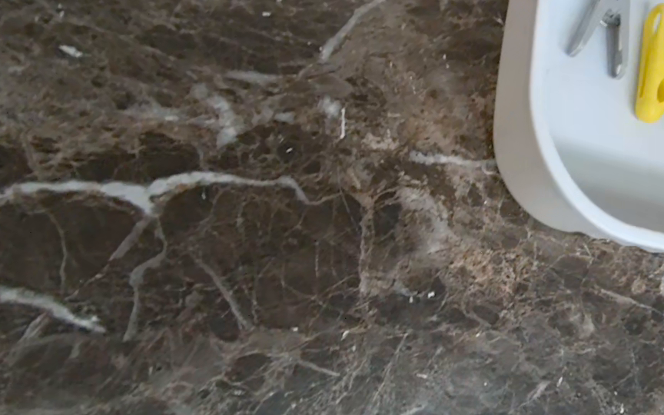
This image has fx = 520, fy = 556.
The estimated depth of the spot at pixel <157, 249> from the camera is 214 millimeters.
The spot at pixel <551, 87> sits 236 millimeters from the camera.
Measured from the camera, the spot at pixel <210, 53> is 224 millimeters away.
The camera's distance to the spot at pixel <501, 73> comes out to 217 millimeters.
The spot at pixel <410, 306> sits 221 millimeters from the camera.
